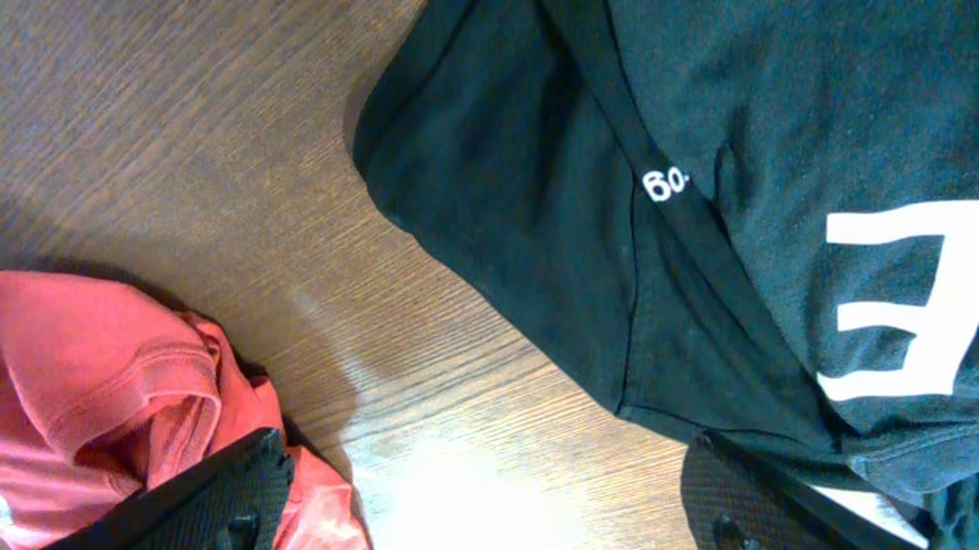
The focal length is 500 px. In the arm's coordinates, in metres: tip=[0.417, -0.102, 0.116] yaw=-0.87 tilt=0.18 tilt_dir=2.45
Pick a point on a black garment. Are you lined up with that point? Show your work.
Black garment: at (556, 106)
Where the gripper would land: (535, 241)
Offset right in the picture: about 0.004 m
Offset up in the picture: about 0.050 m
Picture right, in the arm's axes = (cos(yaw), sin(yaw)) = (cos(-0.87), sin(-0.87)) = (0.645, -0.764)
Picture up, in the arm's axes = (-sin(yaw), cos(yaw)) = (0.764, 0.645)
Move = offset right * picture right + offset up * picture up = 0.004 * (0.645, -0.764) + 0.050 * (0.764, 0.645) = (0.041, 0.029) m
New position = tip + move = (0.417, -0.102) + (0.041, 0.029) = (0.458, -0.073) m
Length of the move = sqrt(0.041^2 + 0.029^2) = 0.050 m
Lined up (within 0.02 m)? 0.050 >= 0.02, so no
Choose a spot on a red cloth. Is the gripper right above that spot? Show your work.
Red cloth: at (130, 397)
Where the gripper would land: (535, 241)
Offset right in the picture: about -0.187 m
Offset up in the picture: about -0.085 m
Picture right, in the arm's axes = (cos(yaw), sin(yaw)) = (cos(-0.87), sin(-0.87)) = (0.645, -0.764)
Picture up, in the arm's axes = (-sin(yaw), cos(yaw)) = (0.764, 0.645)
Move = offset right * picture right + offset up * picture up = -0.187 * (0.645, -0.764) + (-0.085) * (0.764, 0.645) = (-0.186, 0.088) m
New position = tip + move = (0.417, -0.102) + (-0.186, 0.088) = (0.231, -0.014) m
Length of the move = sqrt((-0.186)^2 + 0.088^2) = 0.206 m
Lined up (within 0.02 m)? 0.206 >= 0.02, so no
